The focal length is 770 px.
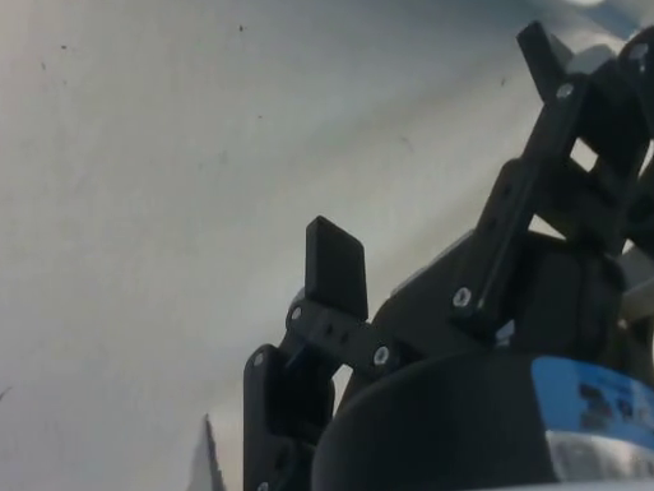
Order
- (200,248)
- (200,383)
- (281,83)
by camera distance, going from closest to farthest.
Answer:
(281,83), (200,248), (200,383)

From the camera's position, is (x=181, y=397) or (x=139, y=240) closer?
(x=139, y=240)

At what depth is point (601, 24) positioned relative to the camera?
1.477 ft

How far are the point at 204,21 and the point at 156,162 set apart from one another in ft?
0.334

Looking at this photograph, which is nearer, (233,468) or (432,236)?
(432,236)

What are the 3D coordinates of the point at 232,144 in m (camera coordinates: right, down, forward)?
(-0.066, -0.071, 0.543)

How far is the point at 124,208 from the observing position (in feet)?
1.805

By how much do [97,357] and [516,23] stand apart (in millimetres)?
390

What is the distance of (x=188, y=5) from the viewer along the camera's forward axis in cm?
50.6

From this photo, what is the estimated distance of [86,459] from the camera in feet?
2.045

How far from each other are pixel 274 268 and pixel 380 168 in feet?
0.357

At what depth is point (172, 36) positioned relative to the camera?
51.2 cm

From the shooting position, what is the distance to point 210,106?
20.93 inches

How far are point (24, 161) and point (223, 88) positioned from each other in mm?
143

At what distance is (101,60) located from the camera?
0.512 m

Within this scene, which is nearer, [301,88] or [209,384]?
[301,88]

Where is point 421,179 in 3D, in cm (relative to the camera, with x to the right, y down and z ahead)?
(7.0, -4.9, 57.1)

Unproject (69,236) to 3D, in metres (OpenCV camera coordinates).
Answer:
(-0.182, -0.006, 0.552)

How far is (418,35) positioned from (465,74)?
0.045 m

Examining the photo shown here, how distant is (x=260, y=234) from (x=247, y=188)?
0.037 metres

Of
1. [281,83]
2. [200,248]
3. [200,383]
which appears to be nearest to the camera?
[281,83]

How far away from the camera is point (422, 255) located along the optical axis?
1.952 feet

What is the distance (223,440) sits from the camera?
0.634m
